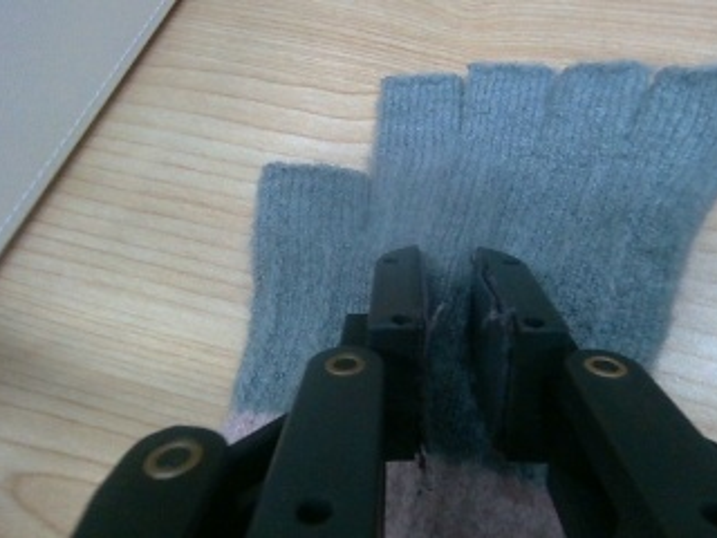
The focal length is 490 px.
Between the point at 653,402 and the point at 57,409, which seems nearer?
the point at 653,402

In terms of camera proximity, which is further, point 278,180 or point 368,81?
point 368,81

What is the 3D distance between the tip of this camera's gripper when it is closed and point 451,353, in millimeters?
17

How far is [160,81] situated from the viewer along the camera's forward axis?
0.17m

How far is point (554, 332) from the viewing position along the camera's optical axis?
0.07m

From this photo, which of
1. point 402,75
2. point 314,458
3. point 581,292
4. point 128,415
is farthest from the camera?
point 402,75

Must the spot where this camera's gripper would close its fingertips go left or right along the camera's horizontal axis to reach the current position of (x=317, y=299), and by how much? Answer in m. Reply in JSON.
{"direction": "left", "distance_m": 0.027}

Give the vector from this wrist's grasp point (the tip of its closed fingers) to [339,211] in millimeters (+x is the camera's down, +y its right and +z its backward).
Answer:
(-22, -22, -8)

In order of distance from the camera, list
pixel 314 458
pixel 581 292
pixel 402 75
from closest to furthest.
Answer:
pixel 314 458 < pixel 581 292 < pixel 402 75

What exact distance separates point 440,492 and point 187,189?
4.25 inches

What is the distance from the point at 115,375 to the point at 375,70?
0.377 ft

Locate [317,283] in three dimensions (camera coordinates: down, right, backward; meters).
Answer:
(0.003, -0.009, -0.109)

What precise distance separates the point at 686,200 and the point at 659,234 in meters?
0.01

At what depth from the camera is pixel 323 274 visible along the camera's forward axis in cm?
11.0

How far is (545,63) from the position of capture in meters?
0.14

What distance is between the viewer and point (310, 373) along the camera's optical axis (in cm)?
6.9

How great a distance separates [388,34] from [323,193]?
7.3cm

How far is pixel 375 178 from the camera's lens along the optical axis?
12.5 cm

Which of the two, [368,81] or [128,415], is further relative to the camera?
[368,81]

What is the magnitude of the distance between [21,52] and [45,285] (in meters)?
0.06

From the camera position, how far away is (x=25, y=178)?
14.5 centimetres

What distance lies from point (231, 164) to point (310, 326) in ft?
0.22

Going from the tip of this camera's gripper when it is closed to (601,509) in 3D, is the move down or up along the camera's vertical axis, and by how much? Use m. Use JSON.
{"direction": "down", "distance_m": 0.021}

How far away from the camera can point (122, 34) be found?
0.16 meters

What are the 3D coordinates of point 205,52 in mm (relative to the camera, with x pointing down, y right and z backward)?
(-74, -52, -169)

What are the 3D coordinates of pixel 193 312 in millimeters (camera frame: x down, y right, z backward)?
(11, -42, -129)

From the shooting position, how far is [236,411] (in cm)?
9.8
